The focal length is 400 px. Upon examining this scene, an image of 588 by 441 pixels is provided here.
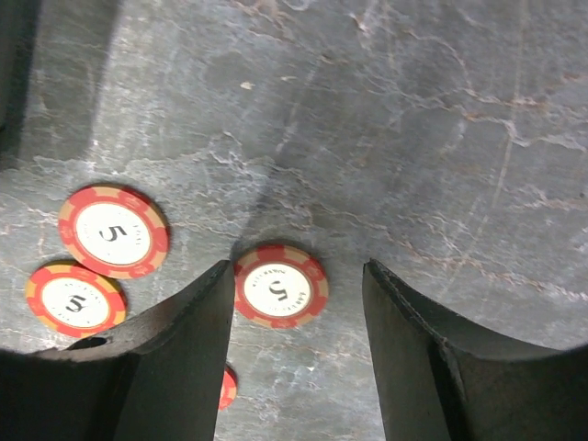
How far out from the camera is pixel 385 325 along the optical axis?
0.354 ft

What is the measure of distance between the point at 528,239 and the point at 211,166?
12.0 cm

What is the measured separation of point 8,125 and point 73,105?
0.92 inches

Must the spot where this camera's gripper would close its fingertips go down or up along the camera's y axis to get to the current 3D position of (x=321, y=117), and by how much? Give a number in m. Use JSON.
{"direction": "up", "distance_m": 0.050}

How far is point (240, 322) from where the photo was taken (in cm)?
17.1

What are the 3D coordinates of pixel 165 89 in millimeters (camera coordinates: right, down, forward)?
(-39, -40, 123)

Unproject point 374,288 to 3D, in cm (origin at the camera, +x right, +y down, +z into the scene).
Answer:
(2.5, 2.1, 12.4)

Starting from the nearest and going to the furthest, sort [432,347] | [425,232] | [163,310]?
[432,347], [163,310], [425,232]

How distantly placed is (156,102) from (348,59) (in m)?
0.061

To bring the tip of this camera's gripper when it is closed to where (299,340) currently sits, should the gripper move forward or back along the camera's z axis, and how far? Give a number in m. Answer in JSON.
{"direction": "forward", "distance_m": 0.026}

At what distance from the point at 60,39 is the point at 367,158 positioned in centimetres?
10.0

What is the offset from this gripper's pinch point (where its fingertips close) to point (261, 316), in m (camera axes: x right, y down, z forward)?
(-0.015, 0.022, 0.014)

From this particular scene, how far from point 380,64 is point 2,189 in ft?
0.445

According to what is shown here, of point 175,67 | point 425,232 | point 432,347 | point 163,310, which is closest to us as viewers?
point 432,347

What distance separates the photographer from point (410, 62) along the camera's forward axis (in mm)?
118

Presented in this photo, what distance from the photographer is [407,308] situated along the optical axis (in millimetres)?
95

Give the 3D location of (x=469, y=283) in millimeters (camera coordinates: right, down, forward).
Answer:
(71, 25, 158)

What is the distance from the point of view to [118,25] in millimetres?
115

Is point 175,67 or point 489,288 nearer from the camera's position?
point 175,67

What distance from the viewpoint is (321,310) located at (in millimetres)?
167

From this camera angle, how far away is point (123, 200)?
139 mm

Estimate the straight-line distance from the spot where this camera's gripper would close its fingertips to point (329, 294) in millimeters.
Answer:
22

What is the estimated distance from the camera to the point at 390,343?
10.2 centimetres

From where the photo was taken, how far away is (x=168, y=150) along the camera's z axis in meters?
0.133

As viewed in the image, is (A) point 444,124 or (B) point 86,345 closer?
(B) point 86,345

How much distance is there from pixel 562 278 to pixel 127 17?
0.181 meters
